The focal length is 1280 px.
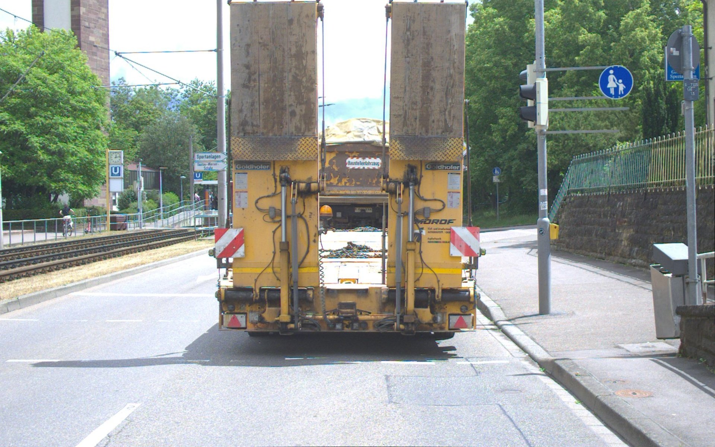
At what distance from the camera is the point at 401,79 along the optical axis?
11871mm

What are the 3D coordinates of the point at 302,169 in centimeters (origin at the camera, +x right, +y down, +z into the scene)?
(-50, -47, 1207)

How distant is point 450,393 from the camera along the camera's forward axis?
10331mm

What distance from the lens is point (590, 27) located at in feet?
185

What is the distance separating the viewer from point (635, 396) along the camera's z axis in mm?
9257

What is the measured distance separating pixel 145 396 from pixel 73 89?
207 ft

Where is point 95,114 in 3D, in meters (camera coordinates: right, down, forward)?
(-15.42, -6.16, 75.86)

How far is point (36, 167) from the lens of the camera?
227 feet

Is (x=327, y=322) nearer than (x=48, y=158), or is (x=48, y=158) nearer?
(x=327, y=322)

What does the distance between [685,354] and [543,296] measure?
672 cm

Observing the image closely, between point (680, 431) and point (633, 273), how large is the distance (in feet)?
49.3

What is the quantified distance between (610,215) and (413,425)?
20.2 meters

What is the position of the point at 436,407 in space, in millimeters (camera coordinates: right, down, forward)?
(609, 1410, 9606)

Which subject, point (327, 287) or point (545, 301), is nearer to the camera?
point (327, 287)

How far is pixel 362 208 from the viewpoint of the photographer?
2366cm

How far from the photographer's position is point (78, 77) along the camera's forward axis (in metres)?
73.8

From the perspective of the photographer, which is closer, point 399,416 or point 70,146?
point 399,416

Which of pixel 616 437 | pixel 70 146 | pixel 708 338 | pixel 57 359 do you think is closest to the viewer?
pixel 616 437

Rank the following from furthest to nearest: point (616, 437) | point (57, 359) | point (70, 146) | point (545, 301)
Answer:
point (70, 146), point (545, 301), point (57, 359), point (616, 437)

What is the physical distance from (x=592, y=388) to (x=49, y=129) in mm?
63227

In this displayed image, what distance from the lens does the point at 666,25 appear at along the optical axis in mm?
55737

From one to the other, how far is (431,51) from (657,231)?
499 inches

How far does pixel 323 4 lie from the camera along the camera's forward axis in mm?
11821
